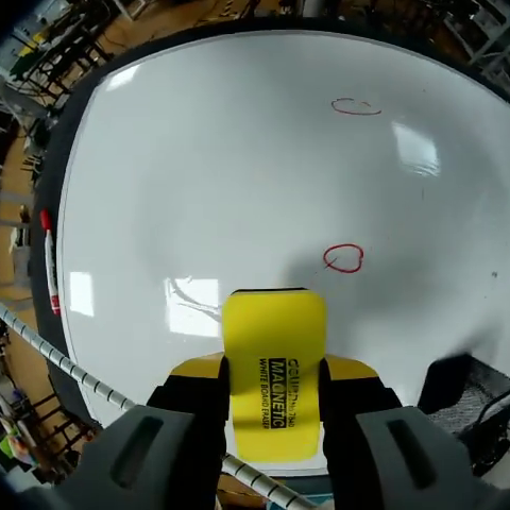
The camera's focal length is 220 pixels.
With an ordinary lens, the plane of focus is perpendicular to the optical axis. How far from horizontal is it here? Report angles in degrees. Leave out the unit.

8

